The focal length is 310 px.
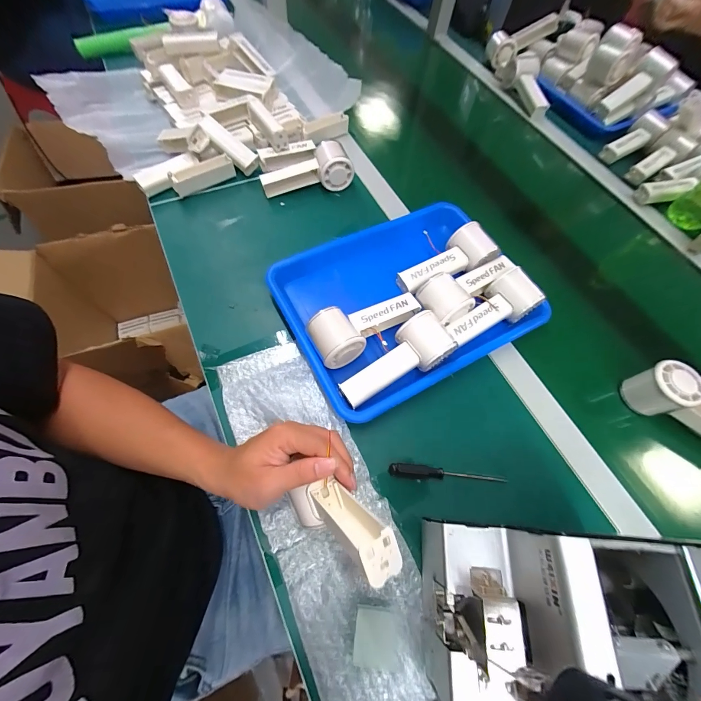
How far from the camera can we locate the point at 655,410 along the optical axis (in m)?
0.40

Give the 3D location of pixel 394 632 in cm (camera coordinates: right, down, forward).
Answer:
(4.0, 25.4, 28.3)

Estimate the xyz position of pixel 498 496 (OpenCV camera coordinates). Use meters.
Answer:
(0.166, 0.164, 0.352)

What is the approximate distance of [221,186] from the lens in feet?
1.77

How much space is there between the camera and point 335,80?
689mm

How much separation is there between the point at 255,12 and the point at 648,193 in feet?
2.92

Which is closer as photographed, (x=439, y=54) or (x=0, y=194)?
(x=439, y=54)

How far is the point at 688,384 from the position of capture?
369 mm

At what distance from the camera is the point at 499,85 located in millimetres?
738

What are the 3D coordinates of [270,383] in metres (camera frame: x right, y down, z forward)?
(-0.100, 0.041, 0.391)

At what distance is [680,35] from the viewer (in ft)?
2.08

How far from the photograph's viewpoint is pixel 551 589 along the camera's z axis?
21.0 cm

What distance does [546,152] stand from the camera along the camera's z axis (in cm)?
78.4

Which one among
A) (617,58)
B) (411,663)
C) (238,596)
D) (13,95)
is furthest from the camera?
(13,95)

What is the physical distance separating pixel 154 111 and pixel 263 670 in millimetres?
1295

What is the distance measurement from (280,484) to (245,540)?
0.853 feet

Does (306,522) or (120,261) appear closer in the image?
(306,522)

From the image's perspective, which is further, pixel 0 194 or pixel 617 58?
pixel 0 194

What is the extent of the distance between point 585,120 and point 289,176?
0.66 m

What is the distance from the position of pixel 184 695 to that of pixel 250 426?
33.0 cm

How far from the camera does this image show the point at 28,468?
0.710 ft

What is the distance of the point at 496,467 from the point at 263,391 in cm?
29.1

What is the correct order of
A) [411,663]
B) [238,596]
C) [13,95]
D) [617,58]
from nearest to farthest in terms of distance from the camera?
[411,663] < [238,596] < [617,58] < [13,95]
